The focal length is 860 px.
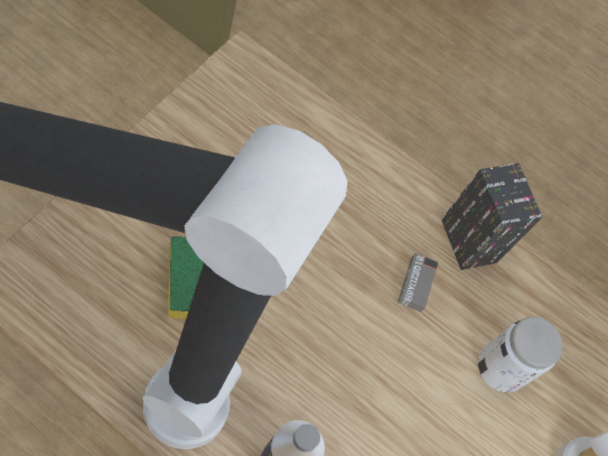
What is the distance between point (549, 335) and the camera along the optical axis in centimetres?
115.6

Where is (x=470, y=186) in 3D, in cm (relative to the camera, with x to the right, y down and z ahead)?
(23.6, -5.9, 124.1)

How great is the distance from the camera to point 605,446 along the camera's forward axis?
1.086m

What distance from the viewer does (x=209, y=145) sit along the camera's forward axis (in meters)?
1.317

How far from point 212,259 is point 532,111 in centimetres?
209.7

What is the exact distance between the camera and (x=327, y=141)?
136.5 cm

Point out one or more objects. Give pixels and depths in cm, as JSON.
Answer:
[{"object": "bottle", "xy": [291, 454], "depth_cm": 100.2}, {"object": "box", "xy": [490, 215], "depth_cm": 120.2}, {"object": "jar", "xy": [520, 354], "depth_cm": 113.6}]

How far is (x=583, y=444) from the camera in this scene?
118.9 centimetres

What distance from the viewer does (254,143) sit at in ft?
2.033

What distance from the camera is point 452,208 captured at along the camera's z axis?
1302 millimetres

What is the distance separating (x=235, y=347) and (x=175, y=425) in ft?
0.882

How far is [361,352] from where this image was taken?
121.7 centimetres

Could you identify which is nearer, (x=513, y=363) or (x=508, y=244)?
(x=513, y=363)

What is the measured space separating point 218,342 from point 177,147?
0.737 ft

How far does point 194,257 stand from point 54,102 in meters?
1.217

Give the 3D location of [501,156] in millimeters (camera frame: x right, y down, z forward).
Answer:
(552, -201, 2462)
